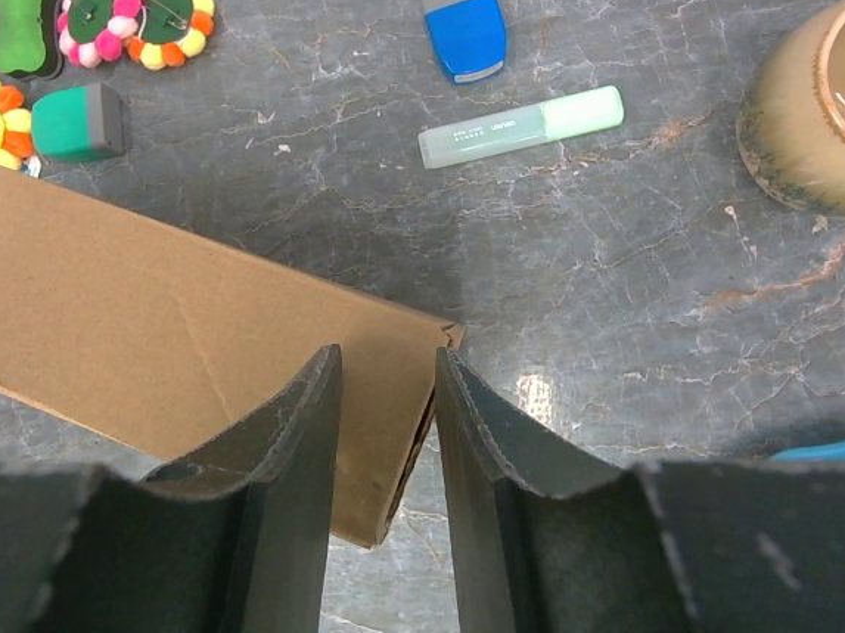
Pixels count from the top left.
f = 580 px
For the pale green highlighter pen near (593, 109) to get to the plain brown corrugated cardboard box near (130, 326), it must be dragged across the image to the left.
Vertical direction in the photo, the pale green highlighter pen near (593, 109) to the plain brown corrugated cardboard box near (130, 326): down.
toward the pale green highlighter pen near (593, 109), the camera-relative depth direction for the plain brown corrugated cardboard box near (130, 326): farther
